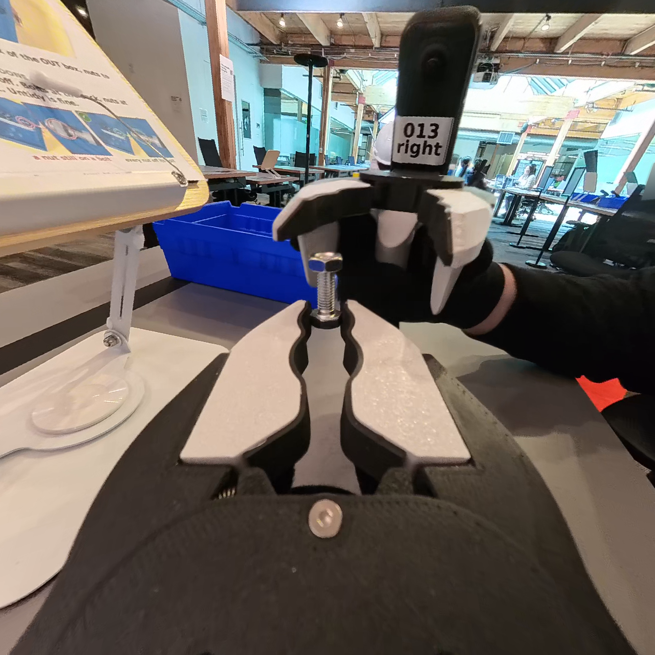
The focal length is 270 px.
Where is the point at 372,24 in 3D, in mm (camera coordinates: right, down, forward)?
(772, -5250, 4765)

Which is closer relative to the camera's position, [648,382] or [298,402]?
[298,402]

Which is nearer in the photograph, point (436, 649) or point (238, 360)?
point (436, 649)

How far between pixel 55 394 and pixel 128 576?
0.899 ft

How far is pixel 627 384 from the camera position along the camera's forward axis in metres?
0.301

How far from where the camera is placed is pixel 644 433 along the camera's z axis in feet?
0.891

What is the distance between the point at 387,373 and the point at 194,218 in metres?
0.537

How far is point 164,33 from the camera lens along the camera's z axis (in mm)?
4360

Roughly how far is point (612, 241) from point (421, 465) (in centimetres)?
334.2

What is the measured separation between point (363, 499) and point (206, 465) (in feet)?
0.116

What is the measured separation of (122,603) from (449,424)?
6.9 cm

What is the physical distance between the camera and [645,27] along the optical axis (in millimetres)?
4016

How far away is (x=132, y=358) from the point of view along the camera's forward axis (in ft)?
0.947

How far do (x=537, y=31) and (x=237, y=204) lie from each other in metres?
6.040

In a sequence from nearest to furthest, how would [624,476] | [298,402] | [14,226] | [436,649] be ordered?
[436,649]
[298,402]
[14,226]
[624,476]

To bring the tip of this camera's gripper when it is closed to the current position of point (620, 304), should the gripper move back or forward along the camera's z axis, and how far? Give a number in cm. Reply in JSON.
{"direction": "forward", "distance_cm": 13.1}

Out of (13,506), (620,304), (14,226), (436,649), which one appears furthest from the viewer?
(620,304)

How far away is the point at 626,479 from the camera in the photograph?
0.739 feet

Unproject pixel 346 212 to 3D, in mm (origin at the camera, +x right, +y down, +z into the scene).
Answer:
(11, -67, 160)

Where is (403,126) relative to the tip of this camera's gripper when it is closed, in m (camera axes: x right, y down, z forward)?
(0.054, -0.132, 0.052)

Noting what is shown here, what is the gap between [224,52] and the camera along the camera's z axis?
11.177 feet

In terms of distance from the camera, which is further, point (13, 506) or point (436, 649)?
point (13, 506)

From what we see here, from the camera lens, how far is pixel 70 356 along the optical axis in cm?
28.2

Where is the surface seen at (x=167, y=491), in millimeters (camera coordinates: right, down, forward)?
(-33, 34, 56)

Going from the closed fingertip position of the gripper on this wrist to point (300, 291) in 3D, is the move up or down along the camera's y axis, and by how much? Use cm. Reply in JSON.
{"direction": "up", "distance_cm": 4.3}

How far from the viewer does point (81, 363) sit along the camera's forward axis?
274 millimetres

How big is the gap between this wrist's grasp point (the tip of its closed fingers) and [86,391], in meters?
0.237
